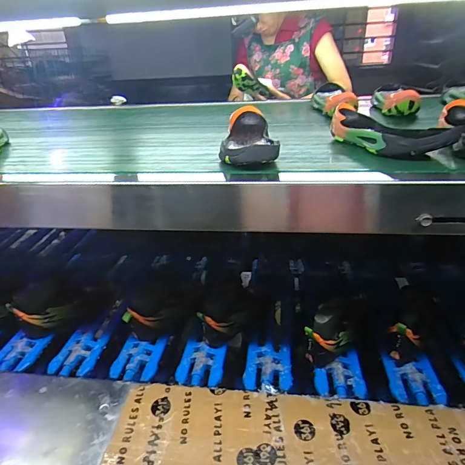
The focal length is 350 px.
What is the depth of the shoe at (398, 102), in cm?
88.3
